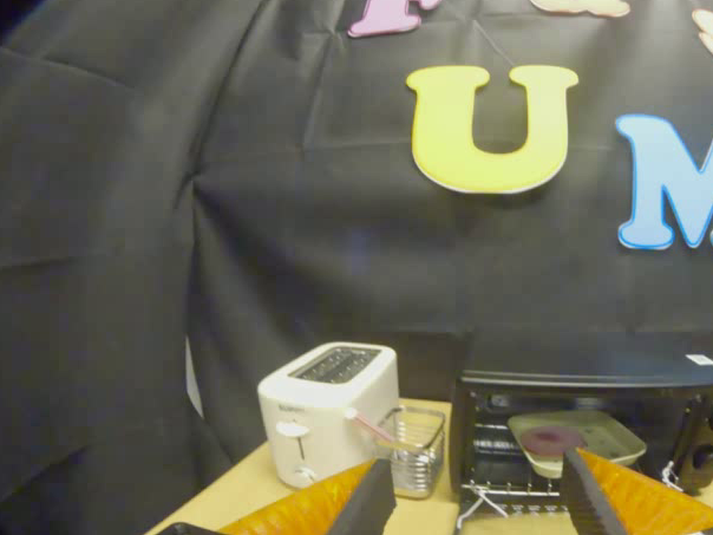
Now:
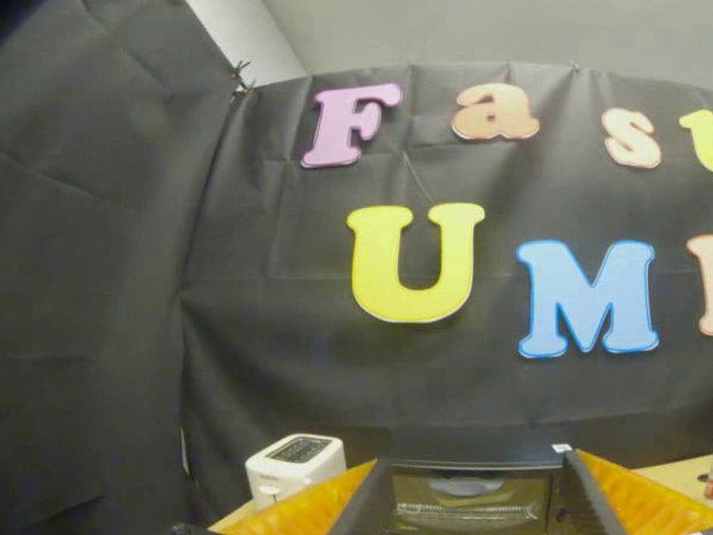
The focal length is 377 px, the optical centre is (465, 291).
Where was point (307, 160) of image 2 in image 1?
[356, 29]
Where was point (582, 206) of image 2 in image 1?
[681, 91]
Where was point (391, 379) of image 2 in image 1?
[460, 270]
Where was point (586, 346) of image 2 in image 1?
[693, 241]
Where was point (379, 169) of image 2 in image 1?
[444, 35]
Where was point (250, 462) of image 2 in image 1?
[266, 386]
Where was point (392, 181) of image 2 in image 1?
[461, 45]
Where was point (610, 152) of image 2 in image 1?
[706, 45]
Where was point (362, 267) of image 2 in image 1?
[426, 129]
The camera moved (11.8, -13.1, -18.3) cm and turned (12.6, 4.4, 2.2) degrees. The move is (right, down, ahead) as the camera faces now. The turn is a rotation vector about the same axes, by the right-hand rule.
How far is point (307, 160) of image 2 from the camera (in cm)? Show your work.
Match in image 1: (356, 29)
Lens distortion: too large to triangulate
Estimated depth ≈ 105.4 cm
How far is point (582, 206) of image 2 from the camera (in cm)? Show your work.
Match in image 1: (681, 91)
Lens distortion: too large to triangulate
Estimated depth ≈ 98.1 cm
